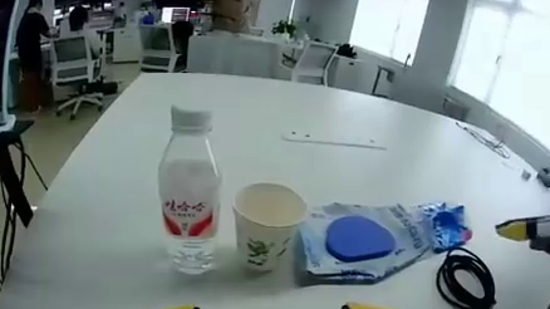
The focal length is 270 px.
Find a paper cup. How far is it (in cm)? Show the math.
Pixel: (270, 210)
Endpoints: (243, 263), (280, 185)
Apparent size = sqrt((280 - 243)**2 + (263 - 185)**2) = 86 px
True size ~ 9.2 cm
Depth = focal length * true size / apparent size = 270 * 9.2 / 86 = 28.9 cm
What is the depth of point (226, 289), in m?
0.260
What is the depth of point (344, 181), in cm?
47.6
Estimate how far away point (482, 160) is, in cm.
85.0
